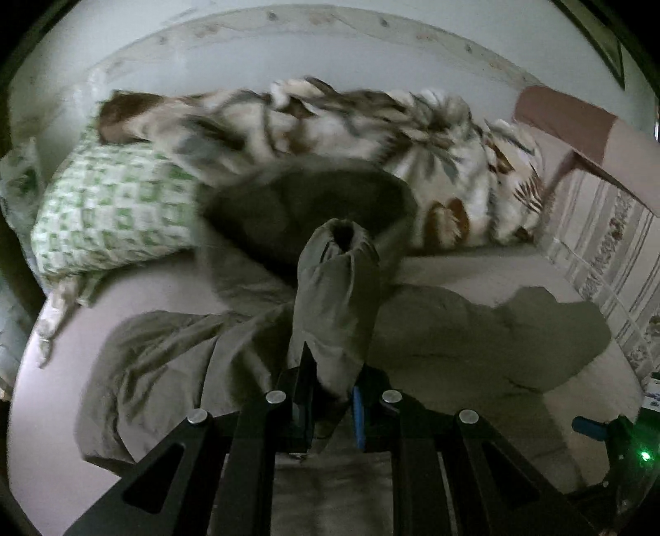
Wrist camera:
Where in the image do you see the floral blanket, and how far from the camera (in inches)?
[413, 135], 18 inches
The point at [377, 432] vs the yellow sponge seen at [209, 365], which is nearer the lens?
I don't see any yellow sponge in this image.
